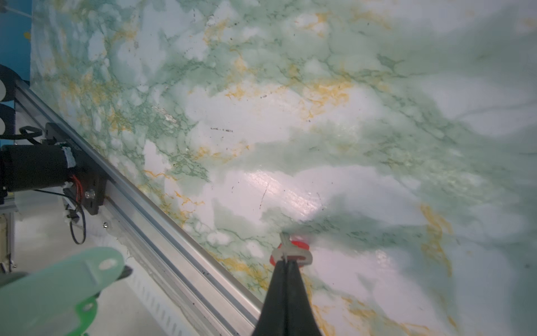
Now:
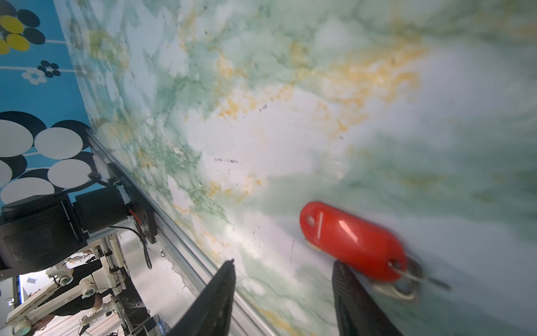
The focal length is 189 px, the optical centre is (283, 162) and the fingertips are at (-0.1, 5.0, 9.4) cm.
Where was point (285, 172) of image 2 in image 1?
[269, 140]
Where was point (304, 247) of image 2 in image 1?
[272, 194]
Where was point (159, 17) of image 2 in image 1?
[189, 14]
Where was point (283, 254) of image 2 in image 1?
[254, 202]
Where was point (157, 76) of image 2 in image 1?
[169, 53]
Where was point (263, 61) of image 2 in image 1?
[270, 68]
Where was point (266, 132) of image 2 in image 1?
[262, 112]
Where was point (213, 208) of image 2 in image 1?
[196, 169]
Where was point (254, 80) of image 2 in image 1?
[261, 78]
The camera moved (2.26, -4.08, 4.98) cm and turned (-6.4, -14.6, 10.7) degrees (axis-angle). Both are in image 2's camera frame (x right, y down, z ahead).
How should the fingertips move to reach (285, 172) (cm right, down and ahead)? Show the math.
Same point in image 1: (269, 140)
Lens distortion: small
Corrected for the turn = (269, 140) rotated by (6.4, 14.6, -10.7) degrees = (311, 116)
Shift in y = 116 - 172 = -56 px
Pixels from centre = 116 - 162 = -46 px
Depth = (focal length * move down - pixels from centre * move ahead) / shift = (189 * (-4.08) - (-46) * 4.98) / (-56) = (-771.12 - (-229.08)) / (-56) = -542.04 / (-56) = 9.7 cm
Right of the camera = (x - centre x) * depth / focal length = (285 - 283) * 9.7 / 189 = 0.1 cm
Down from the camera = (y - centre y) * depth / focal length = (172 - 162) * 9.7 / 189 = 0.5 cm
From the fingertips = (right, down, depth) - fingertips = (0.1, 0.5, 9.7) - (-0.1, 5.0, 9.4) = (0.2, -4.5, 0.3) cm
Between the fingers? no
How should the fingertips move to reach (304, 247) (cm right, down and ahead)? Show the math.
Same point in image 1: (272, 194)
Lens distortion: small
Corrected for the turn = (272, 194) rotated by (6.4, 14.6, -10.7) degrees = (325, 170)
Shift in y = 170 - 247 = -77 px
Pixels from centre = 170 - 162 = 8 px
Depth = (focal length * move down - pixels from centre * move ahead) / shift = (189 * (-4.08) - 8 * 4.98) / (-77) = (-771.12 - 39.84) / (-77) = -810.96 / (-77) = 10.5 cm
Right of the camera: about 1.1 cm
Down from the camera: about 4.4 cm
From the fingertips = (right, down, depth) - fingertips = (1.1, 4.4, 10.5) - (-0.1, 5.0, 9.4) = (1.2, -0.6, 1.1) cm
Between the fingers? maybe
